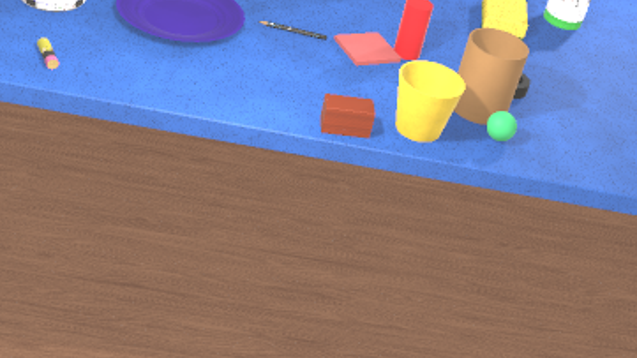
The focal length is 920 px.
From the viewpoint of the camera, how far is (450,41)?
1399 millimetres

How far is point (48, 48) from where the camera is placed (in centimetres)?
115.8

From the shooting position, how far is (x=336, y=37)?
4.363 ft

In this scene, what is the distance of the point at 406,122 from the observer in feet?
3.790

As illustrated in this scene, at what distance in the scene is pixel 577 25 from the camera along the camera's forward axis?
151.3 cm

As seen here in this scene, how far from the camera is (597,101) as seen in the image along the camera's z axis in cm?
133.7

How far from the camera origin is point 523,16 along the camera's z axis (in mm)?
1446

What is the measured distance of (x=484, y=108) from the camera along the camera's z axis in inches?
47.72
